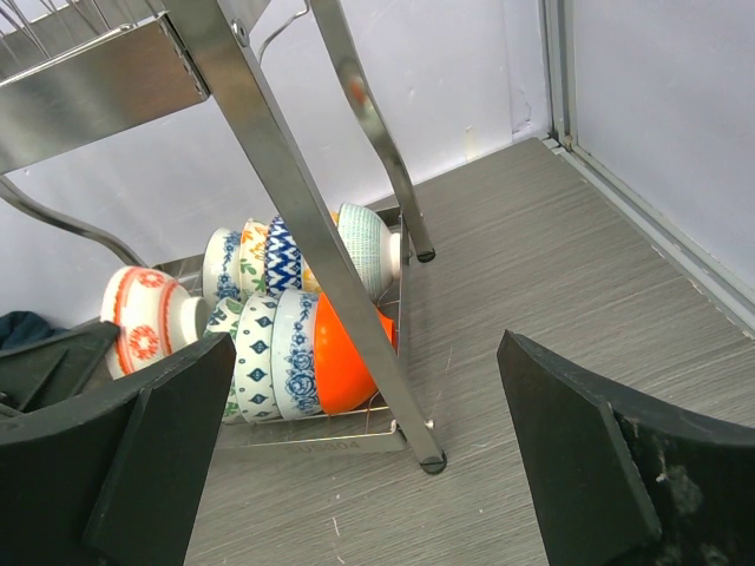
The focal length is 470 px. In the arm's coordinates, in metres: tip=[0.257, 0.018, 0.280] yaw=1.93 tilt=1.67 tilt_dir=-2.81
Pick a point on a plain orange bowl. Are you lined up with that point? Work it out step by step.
Plain orange bowl: pixel (345, 382)
Spot straight below the gripper: below the picture
Offset right in the picture ≈ -0.081 m
Offset up in the picture ≈ 0.112 m
Picture right, in the arm's axes = (cos(yaw), sin(yaw)) = (cos(1.93), sin(1.93)) = (-0.352, 0.936)
Picture up, in the arm's axes = (-sin(yaw), cos(yaw)) = (-0.936, -0.352)
Move = offset right · picture right + offset up · picture up = -0.081 · (-0.352, 0.936) + 0.112 · (-0.936, -0.352) = (-0.076, -0.115) m
New position = tip + move = (0.257, 0.018) + (-0.076, -0.115) = (0.181, -0.097) m
Length of the move = √((-0.076)² + (-0.115)²) = 0.138 m
Lined up (within 0.02 m)? 0.138 ≥ 0.02, so no
